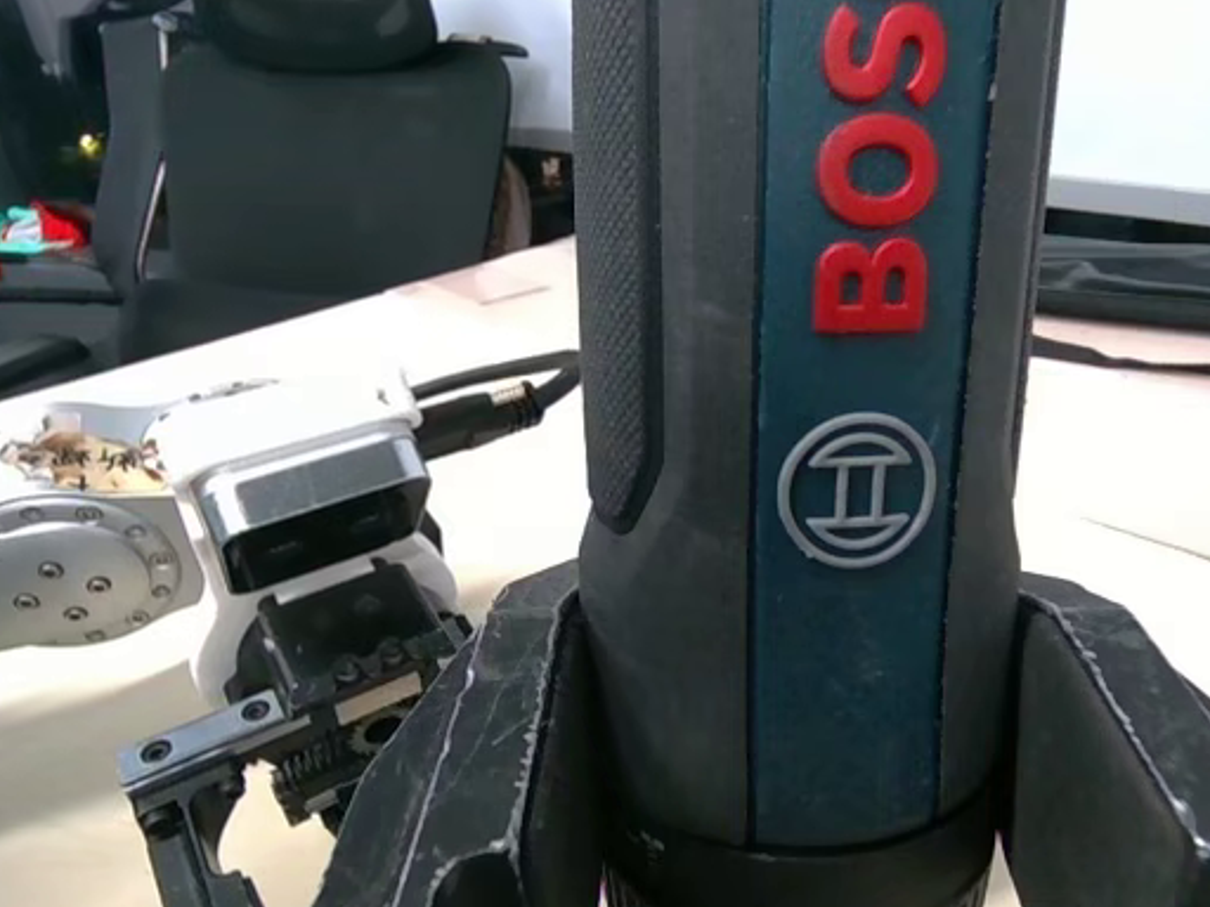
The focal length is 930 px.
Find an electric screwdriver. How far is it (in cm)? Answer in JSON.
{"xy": [811, 105], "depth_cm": 6.0}
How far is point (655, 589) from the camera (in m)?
0.07
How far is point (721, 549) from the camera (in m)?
0.07
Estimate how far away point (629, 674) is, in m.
0.07
